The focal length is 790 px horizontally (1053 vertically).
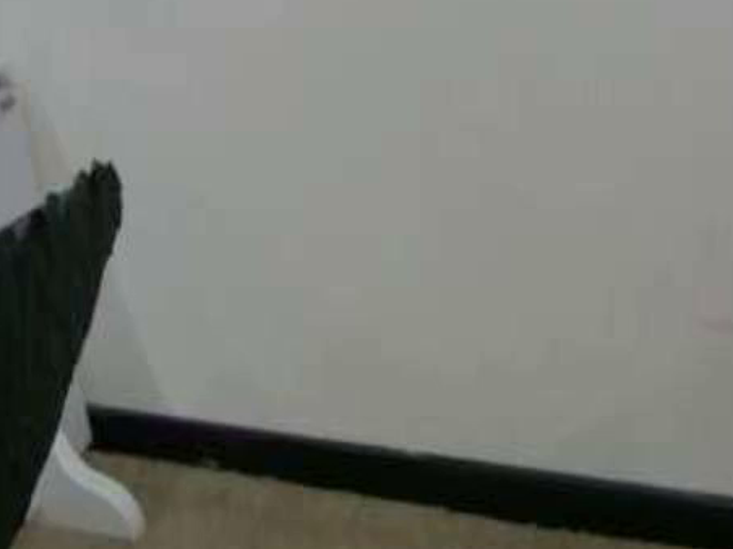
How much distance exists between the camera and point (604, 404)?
83.5 centimetres

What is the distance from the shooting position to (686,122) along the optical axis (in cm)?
71.9

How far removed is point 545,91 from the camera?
0.752 m

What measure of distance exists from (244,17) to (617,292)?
1.450 ft

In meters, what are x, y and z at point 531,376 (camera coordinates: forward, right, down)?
(0.854, 0.176, 0.081)

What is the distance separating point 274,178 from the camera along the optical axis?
2.884ft

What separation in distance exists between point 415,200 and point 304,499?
12.50 inches

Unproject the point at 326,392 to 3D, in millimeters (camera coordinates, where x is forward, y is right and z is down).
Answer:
(945, -47, 103)

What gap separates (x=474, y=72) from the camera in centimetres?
77.0

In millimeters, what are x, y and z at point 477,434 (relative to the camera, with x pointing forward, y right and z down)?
(896, 124, 133)

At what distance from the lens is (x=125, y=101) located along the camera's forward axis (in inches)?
35.97

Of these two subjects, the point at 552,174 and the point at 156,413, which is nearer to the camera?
the point at 552,174

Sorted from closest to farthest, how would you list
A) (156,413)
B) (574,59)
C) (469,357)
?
1. (574,59)
2. (469,357)
3. (156,413)

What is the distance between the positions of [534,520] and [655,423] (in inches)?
6.35

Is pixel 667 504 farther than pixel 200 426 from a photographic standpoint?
No

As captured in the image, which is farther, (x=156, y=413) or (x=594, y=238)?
(x=156, y=413)

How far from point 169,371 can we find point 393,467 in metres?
0.302

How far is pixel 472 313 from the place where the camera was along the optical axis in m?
0.852

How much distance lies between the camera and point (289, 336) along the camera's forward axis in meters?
0.938

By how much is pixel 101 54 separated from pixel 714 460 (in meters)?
0.749

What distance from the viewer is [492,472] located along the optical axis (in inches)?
35.26

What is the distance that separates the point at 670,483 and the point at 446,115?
376mm

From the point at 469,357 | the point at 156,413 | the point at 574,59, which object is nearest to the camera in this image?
the point at 574,59
